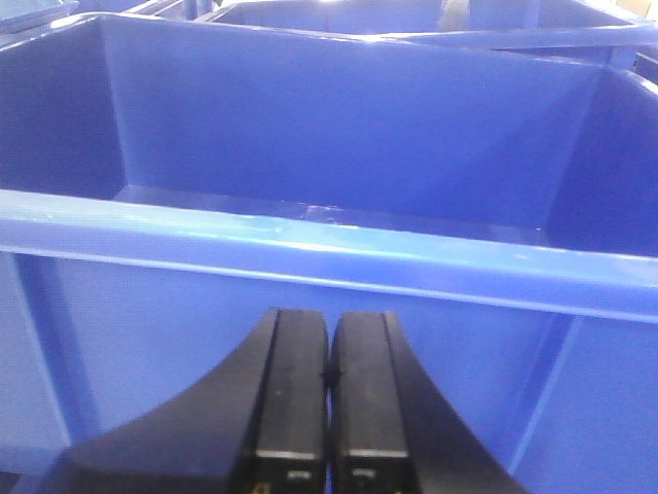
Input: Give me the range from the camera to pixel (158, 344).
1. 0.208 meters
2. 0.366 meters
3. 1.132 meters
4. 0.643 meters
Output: 1
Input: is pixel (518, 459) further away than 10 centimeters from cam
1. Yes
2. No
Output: 1
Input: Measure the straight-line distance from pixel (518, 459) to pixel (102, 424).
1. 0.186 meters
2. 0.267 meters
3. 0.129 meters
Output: 1
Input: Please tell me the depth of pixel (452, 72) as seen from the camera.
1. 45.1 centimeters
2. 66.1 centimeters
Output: 1
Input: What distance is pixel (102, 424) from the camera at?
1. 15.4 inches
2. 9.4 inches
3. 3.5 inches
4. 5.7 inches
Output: 2
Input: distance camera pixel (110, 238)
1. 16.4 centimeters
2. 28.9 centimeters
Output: 1
